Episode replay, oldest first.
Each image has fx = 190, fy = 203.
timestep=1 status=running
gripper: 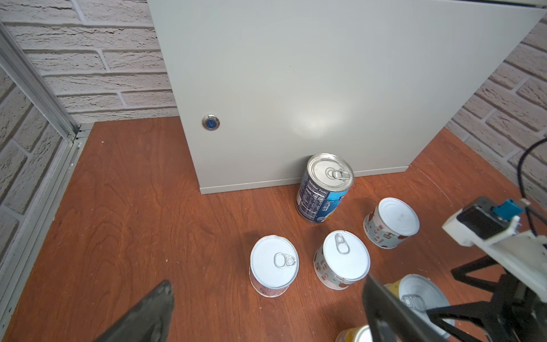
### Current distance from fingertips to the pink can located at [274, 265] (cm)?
I estimate 21.1 centimetres.

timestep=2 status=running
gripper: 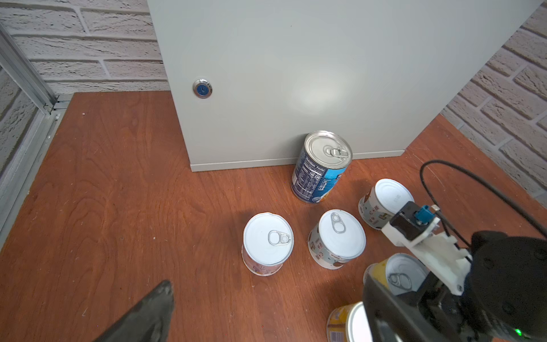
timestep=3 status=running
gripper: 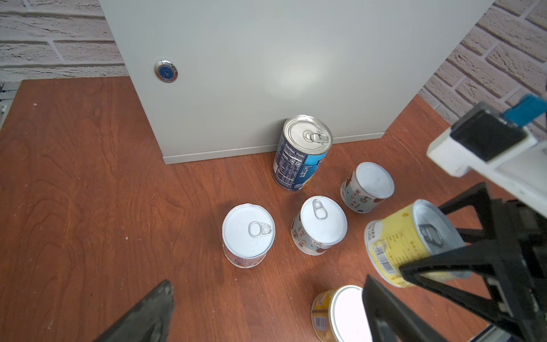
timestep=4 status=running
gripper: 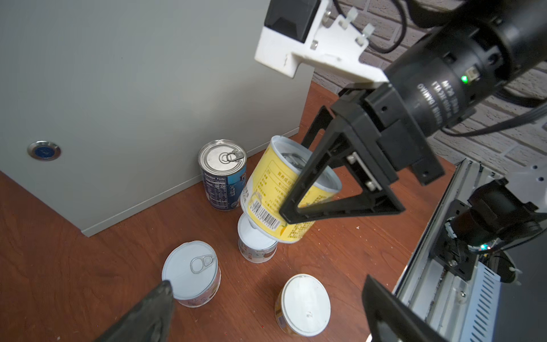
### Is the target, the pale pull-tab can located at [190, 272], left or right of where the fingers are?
Left, no doubt.

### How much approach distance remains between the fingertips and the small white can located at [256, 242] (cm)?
About 17.1 centimetres, forward only.

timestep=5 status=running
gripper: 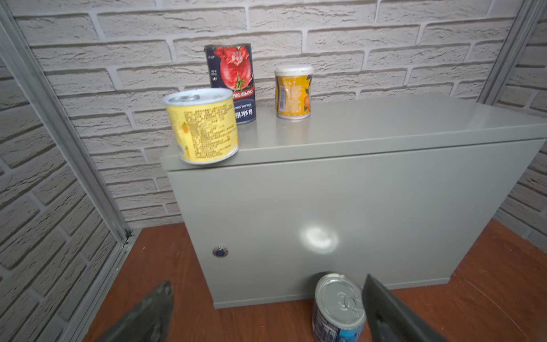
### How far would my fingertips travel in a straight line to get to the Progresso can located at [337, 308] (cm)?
My estimate: 29.1 centimetres.

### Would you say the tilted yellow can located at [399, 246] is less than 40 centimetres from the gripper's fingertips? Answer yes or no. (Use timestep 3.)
yes

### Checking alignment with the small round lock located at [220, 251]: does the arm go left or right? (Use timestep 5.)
For the small round lock located at [220, 251], it's left.

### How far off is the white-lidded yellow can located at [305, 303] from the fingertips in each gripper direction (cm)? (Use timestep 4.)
About 5.0 centimetres to the right, 16.3 centimetres down and 9.5 centimetres forward.

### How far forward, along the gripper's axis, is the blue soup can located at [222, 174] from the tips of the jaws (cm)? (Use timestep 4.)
22.7 centimetres in the pointing direction.

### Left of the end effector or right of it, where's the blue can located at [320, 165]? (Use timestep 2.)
Hmm, right.

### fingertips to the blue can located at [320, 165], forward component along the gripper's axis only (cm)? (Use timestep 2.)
The blue can located at [320, 165]: 22.5 centimetres.

